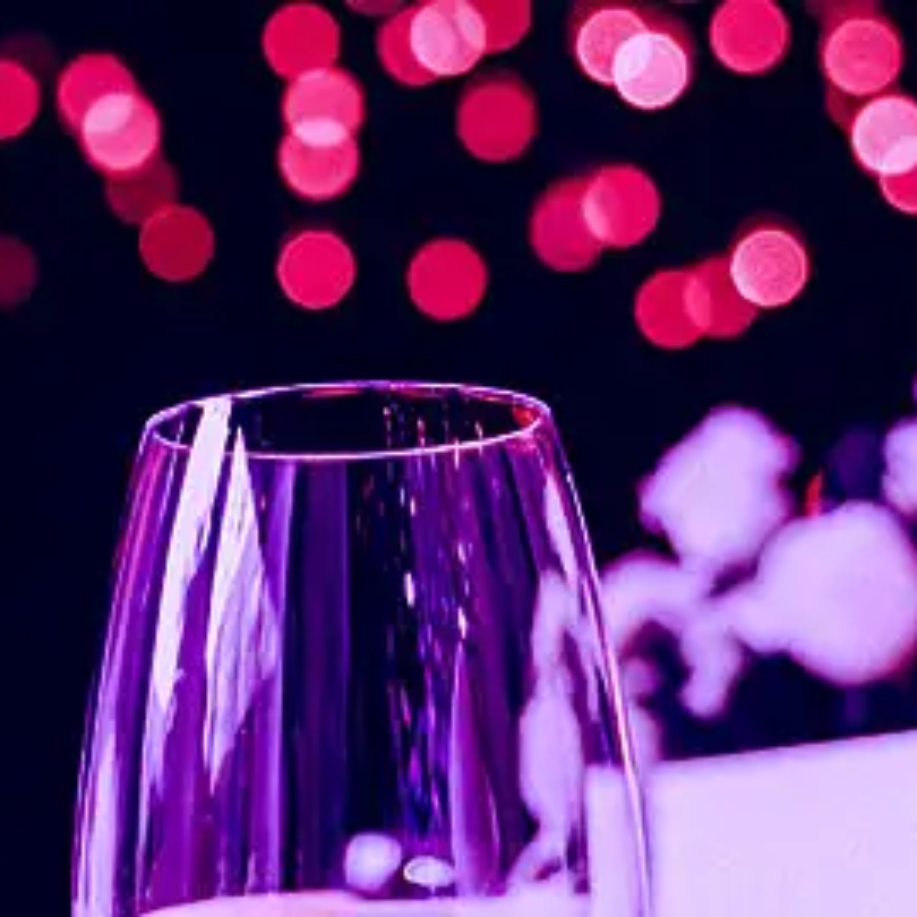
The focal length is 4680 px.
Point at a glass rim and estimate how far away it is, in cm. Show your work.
Location: (365, 388)
Edge pixels: (147, 422), (551, 416)
Span in pixels = √((551 − 147)² + (422 − 416)²) = 404 px
True span ≈ 6.5 cm
Depth = focal length × true span ÷ span in pixels = 4680 × 6.5 ÷ 404 = 75.3 cm
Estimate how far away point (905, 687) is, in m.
1.023
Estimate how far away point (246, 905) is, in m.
0.732
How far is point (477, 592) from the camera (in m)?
0.736
